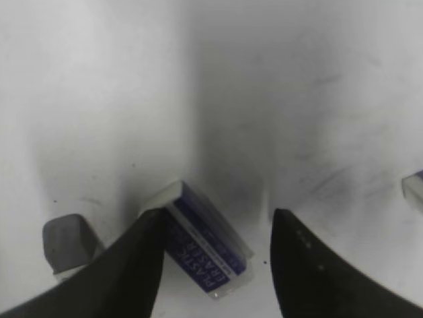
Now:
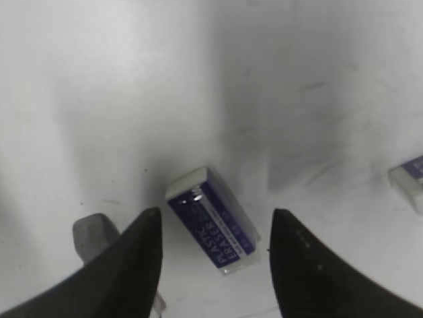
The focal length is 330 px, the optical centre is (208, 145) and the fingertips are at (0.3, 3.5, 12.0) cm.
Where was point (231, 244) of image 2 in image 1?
[218, 265]
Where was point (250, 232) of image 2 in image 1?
[239, 249]
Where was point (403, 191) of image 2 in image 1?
[417, 200]
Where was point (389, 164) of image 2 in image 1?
[402, 172]
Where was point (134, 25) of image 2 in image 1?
out of view
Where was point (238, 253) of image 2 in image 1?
[227, 274]
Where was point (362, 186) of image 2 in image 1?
[373, 197]
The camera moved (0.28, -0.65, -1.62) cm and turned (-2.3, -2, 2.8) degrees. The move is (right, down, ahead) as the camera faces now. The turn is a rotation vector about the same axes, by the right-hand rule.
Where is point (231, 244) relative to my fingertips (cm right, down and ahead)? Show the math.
Same point in image 1: (218, 265)
Lens distortion: small
Without the rotation = (218, 265) rotated by (2.3, 2, -2.8) degrees = (235, 250)
Disparity in y = 250 - 244 = 6 px, too small to triangulate
Depth: about 14.9 cm
Right of the camera = (x - centre x) * depth / focal length = (231 - 208) * 14.9 / 330 = 1.0 cm
Down from the camera = (y - centre y) * depth / focal length = (244 - 145) * 14.9 / 330 = 4.5 cm
From the fingertips = (right, down, depth) - fingertips = (1.0, 4.5, 14.9) - (0.3, 3.5, 12.0) = (0.7, 1.0, 2.9) cm
Between the fingers? no
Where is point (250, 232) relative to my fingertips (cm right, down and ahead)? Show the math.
Same point in image 1: (239, 249)
Lens distortion: small
Without the rotation = (239, 249) rotated by (2.3, 2, -2.8) degrees = (255, 233)
Disparity in x = 255 - 250 = 5 px, too small to triangulate
Depth: about 15.7 cm
Right of the camera = (x - centre x) * depth / focal length = (250 - 208) * 15.7 / 330 = 2.0 cm
Down from the camera = (y - centre y) * depth / focal length = (232 - 145) * 15.7 / 330 = 4.1 cm
From the fingertips = (right, down, depth) - fingertips = (2.0, 4.1, 15.7) - (0.3, 3.5, 12.0) = (1.7, 0.6, 3.7) cm
Between the fingers? no
